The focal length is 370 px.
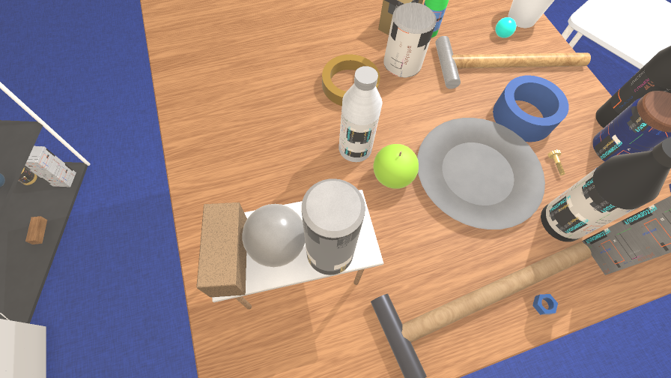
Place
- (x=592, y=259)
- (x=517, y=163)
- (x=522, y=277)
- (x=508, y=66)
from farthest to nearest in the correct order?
1. (x=508, y=66)
2. (x=517, y=163)
3. (x=592, y=259)
4. (x=522, y=277)

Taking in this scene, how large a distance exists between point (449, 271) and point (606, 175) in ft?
0.762

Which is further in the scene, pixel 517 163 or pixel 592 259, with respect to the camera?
pixel 517 163

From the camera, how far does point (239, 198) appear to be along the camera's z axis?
1.918 feet

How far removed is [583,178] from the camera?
502mm

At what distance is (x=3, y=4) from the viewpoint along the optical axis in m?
2.052

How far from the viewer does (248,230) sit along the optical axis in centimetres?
37.2

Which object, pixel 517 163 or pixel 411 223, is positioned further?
pixel 517 163

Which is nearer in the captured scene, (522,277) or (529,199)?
(522,277)

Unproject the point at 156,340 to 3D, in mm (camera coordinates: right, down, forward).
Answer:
(-640, 541, 1325)

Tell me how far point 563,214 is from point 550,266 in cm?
7.8

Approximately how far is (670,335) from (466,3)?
148.4 centimetres

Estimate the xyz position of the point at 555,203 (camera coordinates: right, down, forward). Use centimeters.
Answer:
(32.8, 2.2, 55.5)

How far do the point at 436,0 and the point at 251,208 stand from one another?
1.660 ft

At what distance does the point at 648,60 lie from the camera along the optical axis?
4.559 feet

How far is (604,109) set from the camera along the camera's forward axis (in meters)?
0.660

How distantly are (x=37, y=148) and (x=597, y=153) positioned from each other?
1757 mm

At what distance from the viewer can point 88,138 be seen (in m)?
1.689

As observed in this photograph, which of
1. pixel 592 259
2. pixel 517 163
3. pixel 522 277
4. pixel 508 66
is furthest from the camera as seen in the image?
pixel 508 66

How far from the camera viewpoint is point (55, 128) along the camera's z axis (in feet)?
5.595

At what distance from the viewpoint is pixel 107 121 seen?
173.4 cm

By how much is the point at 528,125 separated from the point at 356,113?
12.23 inches

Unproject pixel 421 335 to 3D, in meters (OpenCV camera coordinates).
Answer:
(0.113, 0.191, 0.485)
